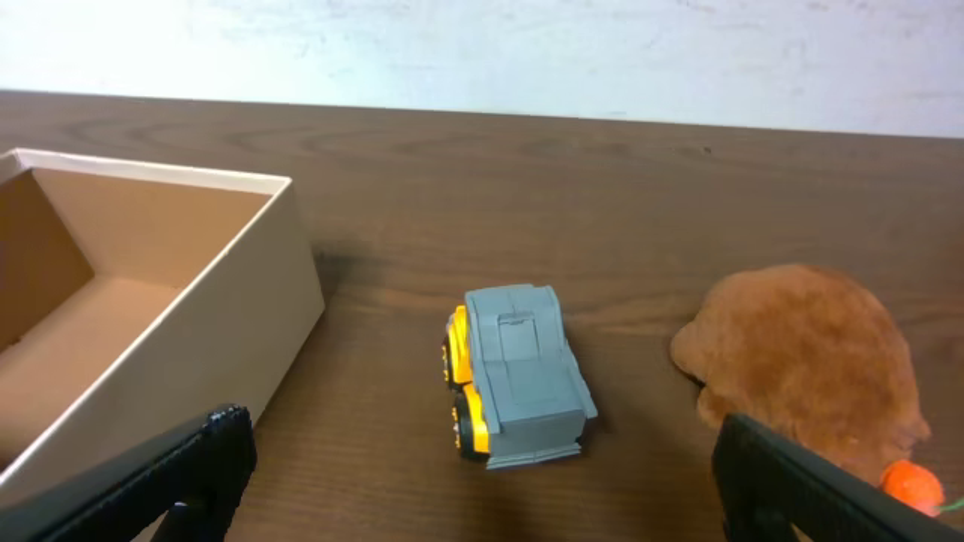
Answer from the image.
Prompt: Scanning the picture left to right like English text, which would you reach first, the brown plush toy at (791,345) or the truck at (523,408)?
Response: the truck

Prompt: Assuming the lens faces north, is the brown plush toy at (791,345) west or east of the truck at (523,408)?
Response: east

